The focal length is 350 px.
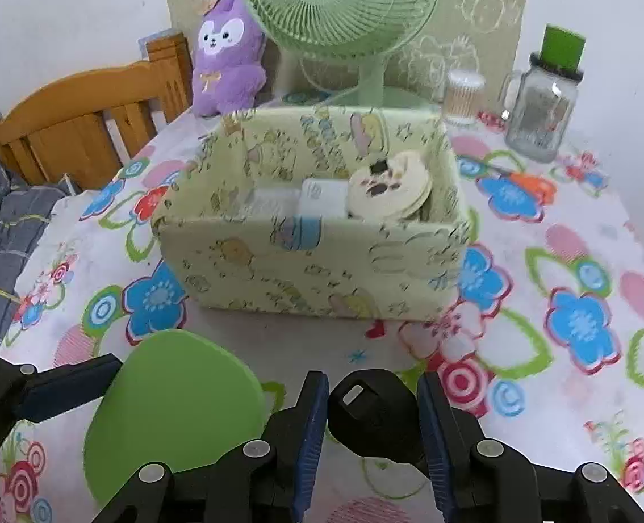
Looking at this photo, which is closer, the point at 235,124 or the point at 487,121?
the point at 235,124

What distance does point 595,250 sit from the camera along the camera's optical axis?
28.5 centimetres

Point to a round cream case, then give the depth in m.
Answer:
(390, 186), 0.279 m

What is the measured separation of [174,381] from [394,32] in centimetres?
34.7

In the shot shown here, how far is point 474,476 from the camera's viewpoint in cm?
6.3

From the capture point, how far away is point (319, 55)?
348 millimetres

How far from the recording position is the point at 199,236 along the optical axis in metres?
0.199

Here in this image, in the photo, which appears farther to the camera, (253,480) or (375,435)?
(375,435)

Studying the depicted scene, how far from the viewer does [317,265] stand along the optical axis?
21.0cm

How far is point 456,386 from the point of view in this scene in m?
0.215

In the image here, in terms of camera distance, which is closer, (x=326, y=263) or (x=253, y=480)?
(x=253, y=480)

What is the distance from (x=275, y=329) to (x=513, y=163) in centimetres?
35.7

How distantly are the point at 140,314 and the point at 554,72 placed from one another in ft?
1.664

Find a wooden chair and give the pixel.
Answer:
(85,120)

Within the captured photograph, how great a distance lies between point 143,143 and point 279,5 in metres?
0.542

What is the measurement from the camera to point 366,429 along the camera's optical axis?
10.7 centimetres

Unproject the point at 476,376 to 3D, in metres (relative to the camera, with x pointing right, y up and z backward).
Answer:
(0.107, -0.080, -0.217)

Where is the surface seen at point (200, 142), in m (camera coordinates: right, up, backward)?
(-0.182, 0.176, -0.474)

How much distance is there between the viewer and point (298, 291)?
0.232 m
